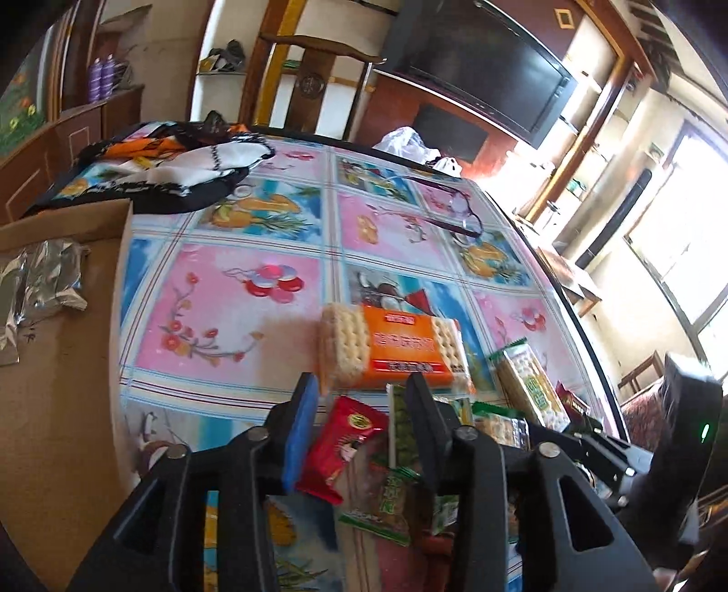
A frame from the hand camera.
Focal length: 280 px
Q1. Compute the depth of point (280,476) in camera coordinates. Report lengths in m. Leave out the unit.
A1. 0.07

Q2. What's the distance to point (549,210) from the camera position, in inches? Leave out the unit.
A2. 70

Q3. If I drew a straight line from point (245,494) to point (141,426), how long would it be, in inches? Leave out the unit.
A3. 5

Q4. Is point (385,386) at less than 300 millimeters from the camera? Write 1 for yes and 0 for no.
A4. 1

